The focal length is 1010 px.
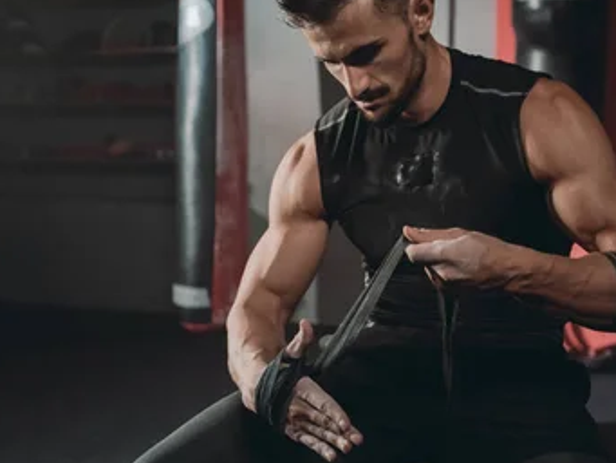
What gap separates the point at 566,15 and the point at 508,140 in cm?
238

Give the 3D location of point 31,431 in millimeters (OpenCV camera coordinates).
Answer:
(-917, 663, 3405)

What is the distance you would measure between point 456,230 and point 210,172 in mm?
3236

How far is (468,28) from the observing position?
468cm

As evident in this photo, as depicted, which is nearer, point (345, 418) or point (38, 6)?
point (345, 418)

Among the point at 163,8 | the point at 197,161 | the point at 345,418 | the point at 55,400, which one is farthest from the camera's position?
the point at 163,8

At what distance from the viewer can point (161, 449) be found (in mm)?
1509

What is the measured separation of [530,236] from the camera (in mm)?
1584

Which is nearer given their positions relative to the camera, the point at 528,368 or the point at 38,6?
the point at 528,368

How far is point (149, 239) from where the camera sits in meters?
5.59

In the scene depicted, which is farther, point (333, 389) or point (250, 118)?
point (250, 118)

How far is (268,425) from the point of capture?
1522 mm

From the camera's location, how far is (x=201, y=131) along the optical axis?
14.7 ft

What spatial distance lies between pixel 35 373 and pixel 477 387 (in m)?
3.06

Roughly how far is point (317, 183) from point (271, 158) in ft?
11.1

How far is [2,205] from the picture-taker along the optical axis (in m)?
6.02

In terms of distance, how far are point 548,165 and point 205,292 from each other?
10.3 feet

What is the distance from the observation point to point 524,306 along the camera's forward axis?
1.52m

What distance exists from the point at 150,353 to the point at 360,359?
302 centimetres

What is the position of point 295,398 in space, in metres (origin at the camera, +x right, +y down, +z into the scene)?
(-0.02, 0.24, 1.45)

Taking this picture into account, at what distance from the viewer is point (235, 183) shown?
447 cm

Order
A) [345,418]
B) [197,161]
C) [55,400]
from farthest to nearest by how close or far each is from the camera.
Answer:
[197,161] → [55,400] → [345,418]

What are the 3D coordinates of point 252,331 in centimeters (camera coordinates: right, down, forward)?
(-9, 16, 165)
